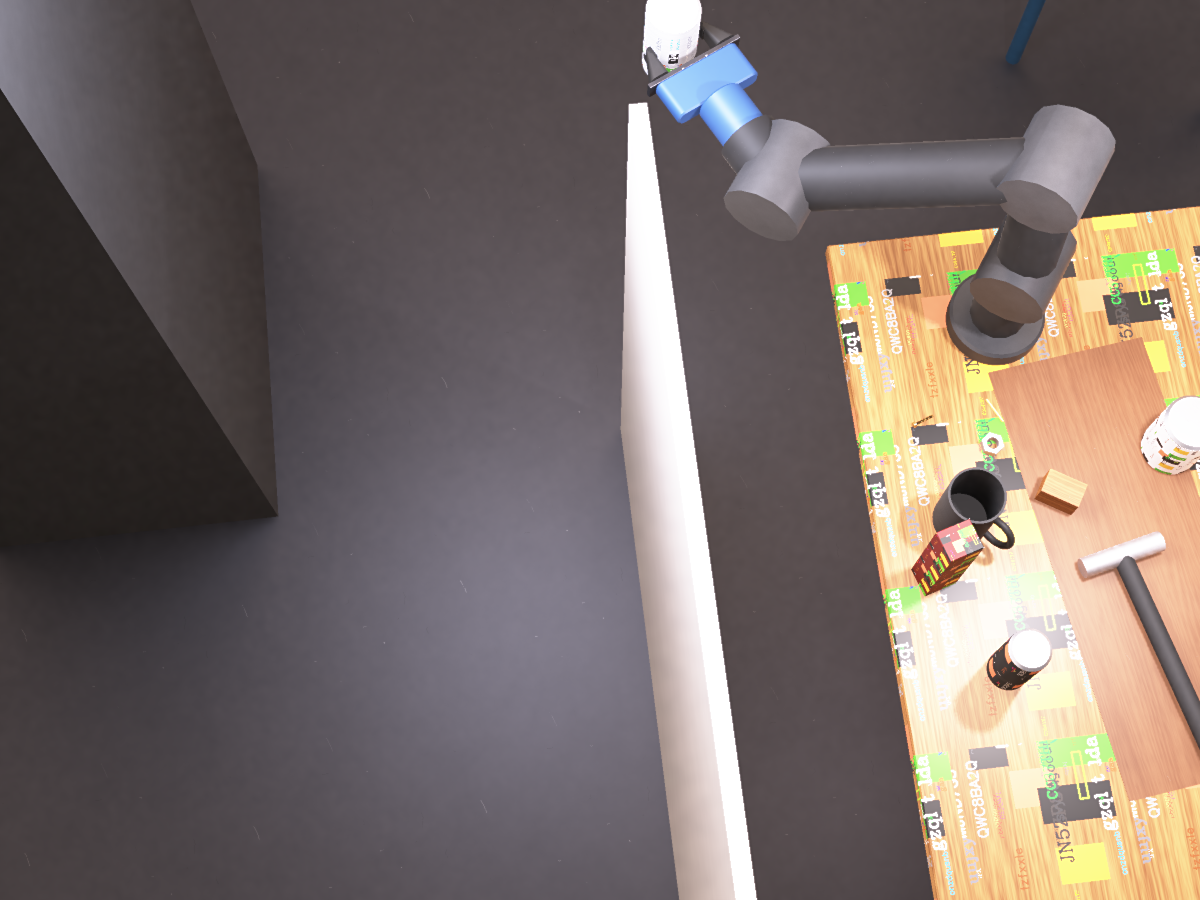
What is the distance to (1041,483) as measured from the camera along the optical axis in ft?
7.509

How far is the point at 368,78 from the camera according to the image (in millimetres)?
3304

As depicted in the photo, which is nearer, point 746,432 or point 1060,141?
point 1060,141

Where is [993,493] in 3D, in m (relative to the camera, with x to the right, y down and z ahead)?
(0.500, 0.055, 2.224)

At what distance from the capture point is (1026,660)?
209.0 centimetres

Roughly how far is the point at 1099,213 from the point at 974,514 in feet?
3.772

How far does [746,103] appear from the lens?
2074 millimetres

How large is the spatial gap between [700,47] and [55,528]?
1474mm

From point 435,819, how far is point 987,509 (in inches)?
43.99

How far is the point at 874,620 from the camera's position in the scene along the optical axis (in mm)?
2979

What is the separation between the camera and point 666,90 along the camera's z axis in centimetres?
209.5

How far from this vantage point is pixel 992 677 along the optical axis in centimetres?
219.9

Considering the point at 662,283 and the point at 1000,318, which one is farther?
the point at 1000,318

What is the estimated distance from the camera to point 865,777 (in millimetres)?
2898

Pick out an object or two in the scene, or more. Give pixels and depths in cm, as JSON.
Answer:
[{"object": "block", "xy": [1061, 491], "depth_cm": 225.4}]

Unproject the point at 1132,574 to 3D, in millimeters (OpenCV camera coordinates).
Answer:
(679, 159, 2233)

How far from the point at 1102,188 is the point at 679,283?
80.6 centimetres

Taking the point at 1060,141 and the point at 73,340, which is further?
the point at 73,340
